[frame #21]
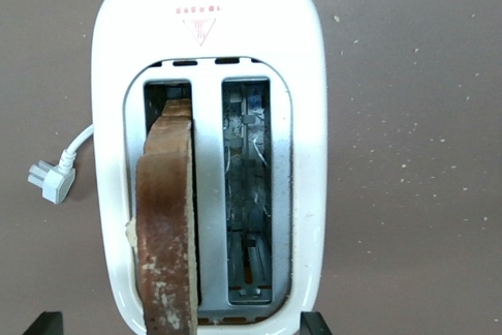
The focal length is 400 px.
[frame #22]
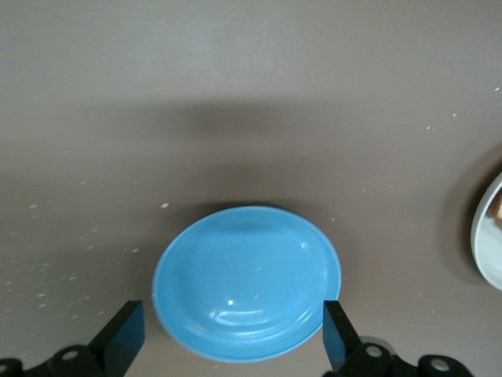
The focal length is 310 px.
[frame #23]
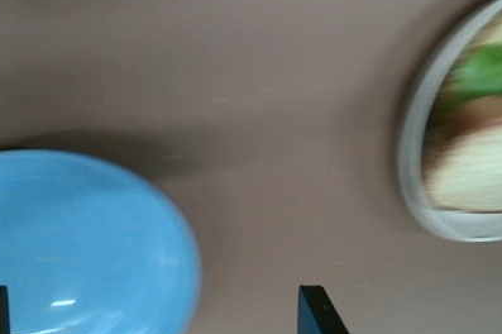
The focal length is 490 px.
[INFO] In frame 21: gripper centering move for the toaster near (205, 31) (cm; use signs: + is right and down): 0.9, -12.8
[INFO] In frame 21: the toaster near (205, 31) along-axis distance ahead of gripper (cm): 5.1
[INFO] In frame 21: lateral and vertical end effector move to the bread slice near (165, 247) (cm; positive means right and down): -0.5, -3.5
